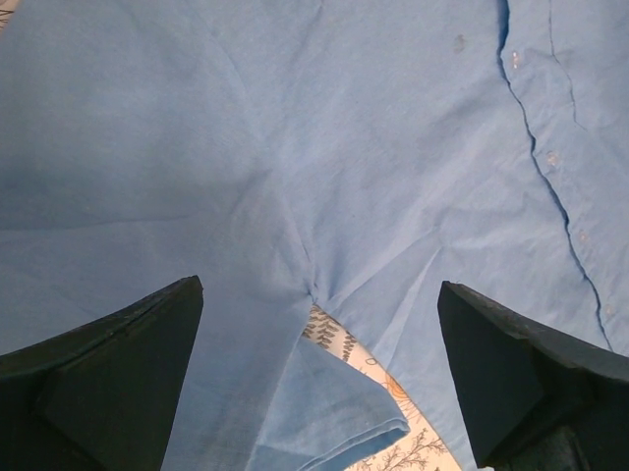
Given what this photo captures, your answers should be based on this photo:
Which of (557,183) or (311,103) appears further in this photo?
(557,183)

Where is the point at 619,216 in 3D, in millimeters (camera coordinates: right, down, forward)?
(292, -18, 392)

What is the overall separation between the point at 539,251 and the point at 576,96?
0.136 metres

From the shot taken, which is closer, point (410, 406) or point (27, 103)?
point (27, 103)

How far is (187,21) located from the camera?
0.712 feet

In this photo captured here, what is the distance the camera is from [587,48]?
1.147 ft

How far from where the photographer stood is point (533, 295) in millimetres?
347

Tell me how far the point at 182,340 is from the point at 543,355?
101 mm

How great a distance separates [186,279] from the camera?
144 mm

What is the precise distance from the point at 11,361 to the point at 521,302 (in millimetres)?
347

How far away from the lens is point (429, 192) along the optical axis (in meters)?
0.288

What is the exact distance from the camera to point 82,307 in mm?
211

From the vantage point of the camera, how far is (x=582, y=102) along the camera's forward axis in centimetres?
35.4

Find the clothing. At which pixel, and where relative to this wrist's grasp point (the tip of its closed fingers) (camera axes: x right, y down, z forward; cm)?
(301, 147), offset (-1.0, -7.2, 10.1)

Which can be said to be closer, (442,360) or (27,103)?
(27,103)

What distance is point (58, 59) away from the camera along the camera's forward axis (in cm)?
19.6

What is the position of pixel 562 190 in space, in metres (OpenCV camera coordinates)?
(0.210, -0.038, 0.349)

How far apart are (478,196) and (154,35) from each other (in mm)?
233
